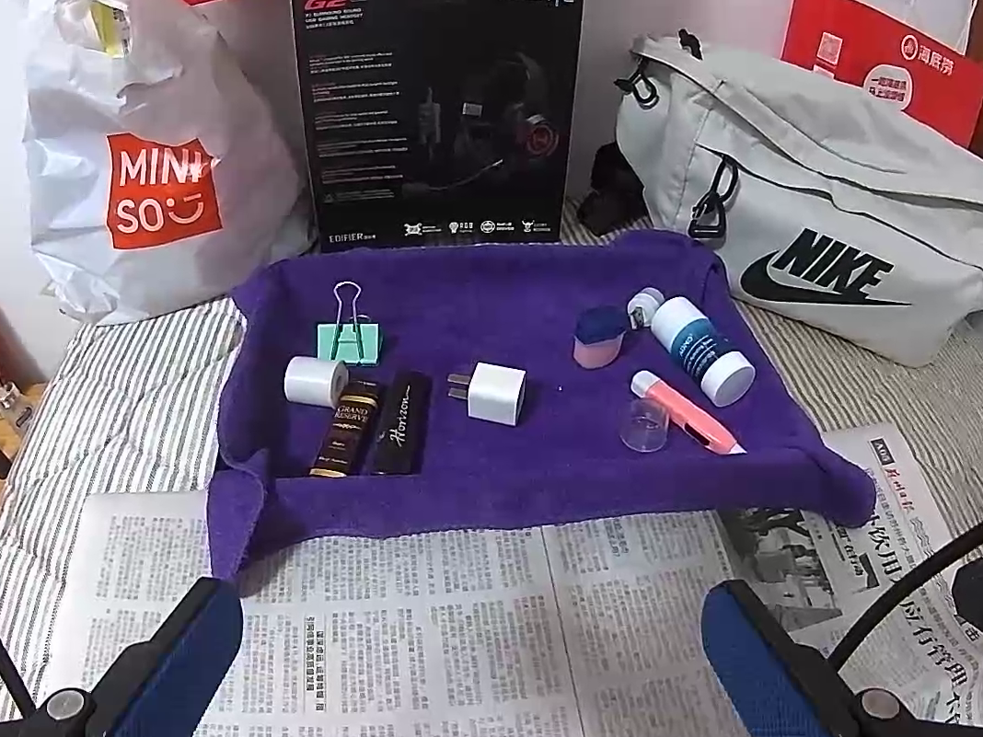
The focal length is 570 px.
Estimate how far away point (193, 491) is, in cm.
29.9
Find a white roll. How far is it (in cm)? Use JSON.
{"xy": [314, 381], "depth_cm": 32.1}
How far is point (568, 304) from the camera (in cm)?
40.7
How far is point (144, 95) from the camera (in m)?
0.244
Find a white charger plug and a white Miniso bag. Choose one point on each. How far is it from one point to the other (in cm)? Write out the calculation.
White charger plug: pixel (495, 393), depth ≈ 31.4 cm
White Miniso bag: pixel (141, 154), depth ≈ 30.0 cm
Gap across the image ≈ 28.7 cm
Depth gap = 31.4 − 30.0 = 1.4 cm
Total distance = √(gap across the image² + depth gap²) = √(28.7² + 1.4²) = 28.7 cm
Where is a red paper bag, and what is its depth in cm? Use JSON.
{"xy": [886, 71], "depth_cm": 33.3}
